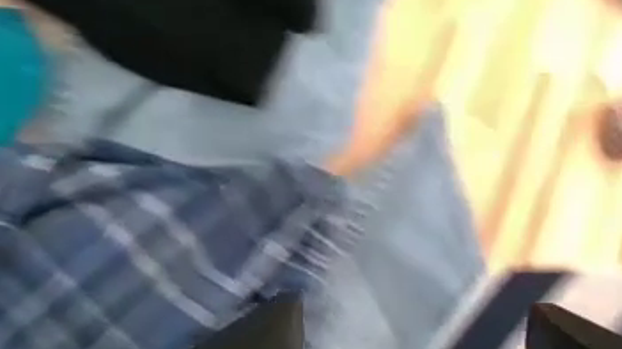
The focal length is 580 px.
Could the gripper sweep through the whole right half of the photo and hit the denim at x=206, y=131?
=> no
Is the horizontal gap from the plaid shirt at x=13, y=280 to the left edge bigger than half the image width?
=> no
